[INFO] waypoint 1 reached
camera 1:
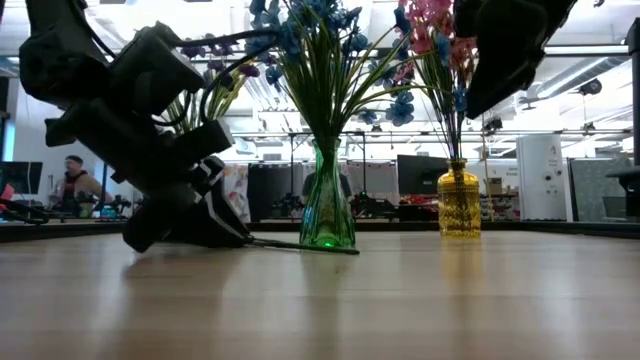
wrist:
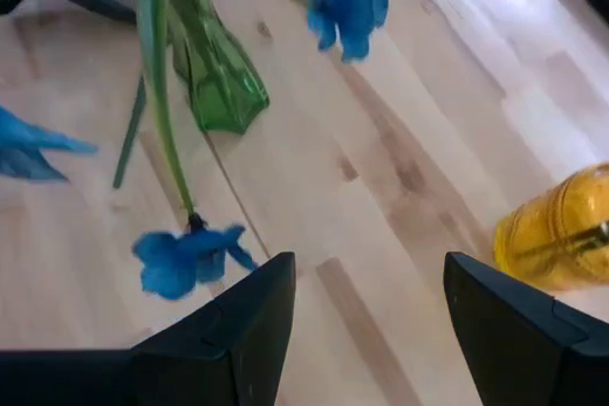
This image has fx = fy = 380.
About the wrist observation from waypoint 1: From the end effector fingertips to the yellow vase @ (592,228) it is 14.4cm.
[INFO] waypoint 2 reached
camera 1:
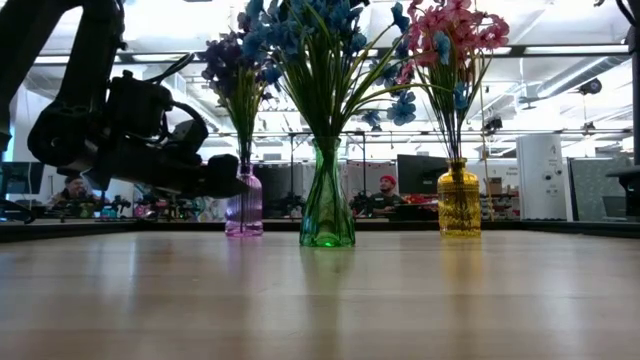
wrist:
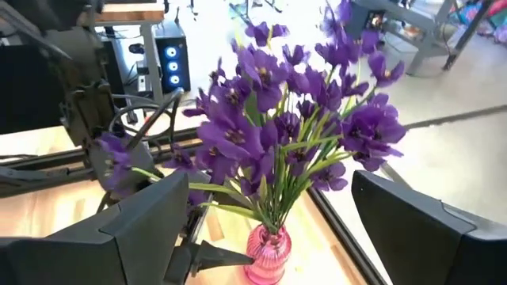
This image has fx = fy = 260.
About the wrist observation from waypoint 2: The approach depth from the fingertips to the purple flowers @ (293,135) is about 10.2cm.
